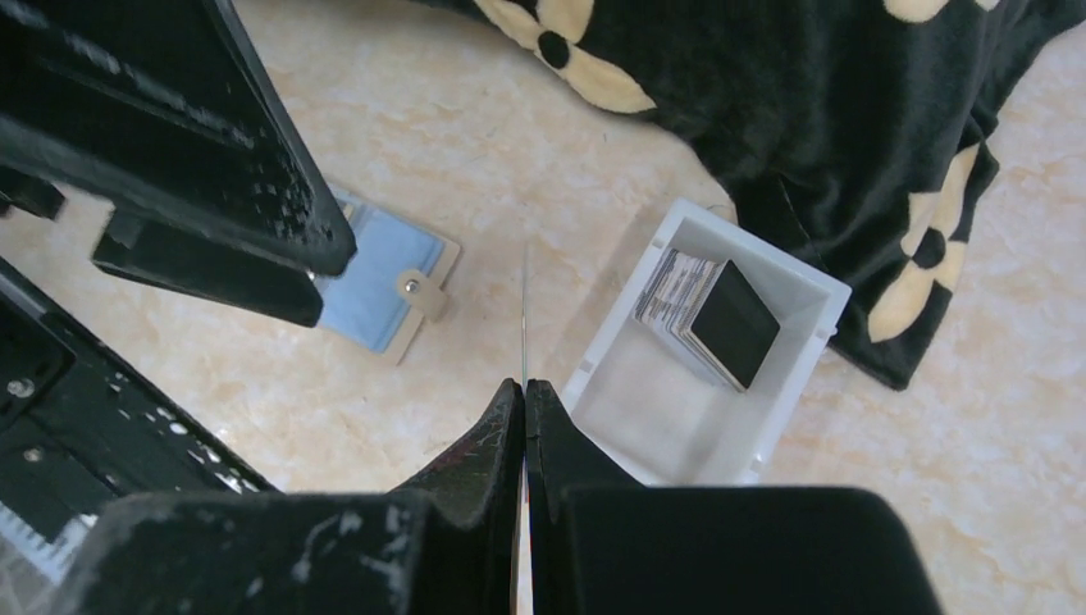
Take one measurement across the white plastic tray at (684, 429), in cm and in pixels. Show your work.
Actual size ~ 11.9 cm
Edges: (611, 310), (792, 409)
Size in the image = sqrt((792 - 611)**2 + (409 - 310)**2) = 206 px
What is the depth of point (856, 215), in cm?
36.5
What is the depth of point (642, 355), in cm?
40.6
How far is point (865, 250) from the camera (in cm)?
37.9
